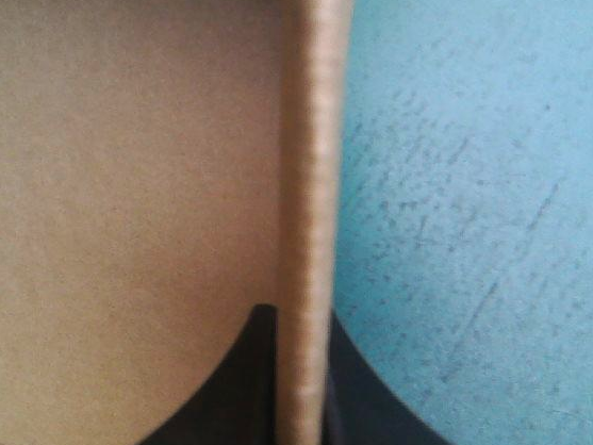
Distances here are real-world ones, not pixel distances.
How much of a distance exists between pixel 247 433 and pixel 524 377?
218mm

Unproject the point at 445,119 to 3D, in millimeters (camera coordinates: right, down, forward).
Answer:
(74, -51, 261)

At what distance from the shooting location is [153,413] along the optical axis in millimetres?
188

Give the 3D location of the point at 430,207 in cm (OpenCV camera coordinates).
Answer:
(6.6, -0.8, 26.0)

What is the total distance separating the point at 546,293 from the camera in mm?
253

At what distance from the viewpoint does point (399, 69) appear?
0.27 m

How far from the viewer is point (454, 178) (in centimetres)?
25.9

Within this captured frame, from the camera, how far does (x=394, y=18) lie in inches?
10.46

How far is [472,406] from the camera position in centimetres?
25.5

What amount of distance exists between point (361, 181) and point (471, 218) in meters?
0.06

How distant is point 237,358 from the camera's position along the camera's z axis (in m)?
0.09

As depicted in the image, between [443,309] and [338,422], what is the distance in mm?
194

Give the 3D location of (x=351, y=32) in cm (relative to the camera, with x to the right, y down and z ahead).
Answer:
(2.8, -9.7, 26.8)

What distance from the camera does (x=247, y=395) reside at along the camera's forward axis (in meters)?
0.08

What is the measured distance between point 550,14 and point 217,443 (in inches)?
10.40

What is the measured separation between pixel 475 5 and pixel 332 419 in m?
0.24

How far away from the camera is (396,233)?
26.2 cm

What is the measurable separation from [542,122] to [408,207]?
0.07 m
